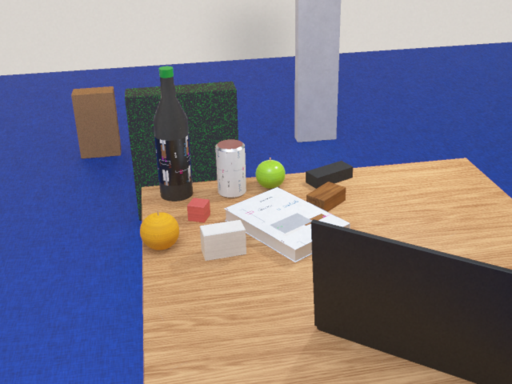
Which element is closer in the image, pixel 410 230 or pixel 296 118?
pixel 410 230

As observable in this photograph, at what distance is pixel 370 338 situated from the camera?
1.012 metres

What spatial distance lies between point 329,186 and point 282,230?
21.4 cm

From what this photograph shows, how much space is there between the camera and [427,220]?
1382 mm

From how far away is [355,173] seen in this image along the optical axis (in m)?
1.600

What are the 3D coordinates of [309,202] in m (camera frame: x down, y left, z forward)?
(0.022, -0.117, 1.430)

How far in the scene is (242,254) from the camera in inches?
50.21

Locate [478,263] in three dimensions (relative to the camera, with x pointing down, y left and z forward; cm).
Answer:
(9.3, -28.9, 84.3)

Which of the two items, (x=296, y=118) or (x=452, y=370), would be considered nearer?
(x=452, y=370)

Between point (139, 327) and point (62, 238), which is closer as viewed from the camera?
point (139, 327)

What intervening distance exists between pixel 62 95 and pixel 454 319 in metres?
4.644

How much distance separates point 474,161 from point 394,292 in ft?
10.117

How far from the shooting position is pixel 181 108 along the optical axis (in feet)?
4.661

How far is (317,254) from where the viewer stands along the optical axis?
97.9 centimetres

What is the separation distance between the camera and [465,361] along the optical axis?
36.84 inches

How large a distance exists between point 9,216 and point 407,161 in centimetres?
223.7

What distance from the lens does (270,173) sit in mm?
1495
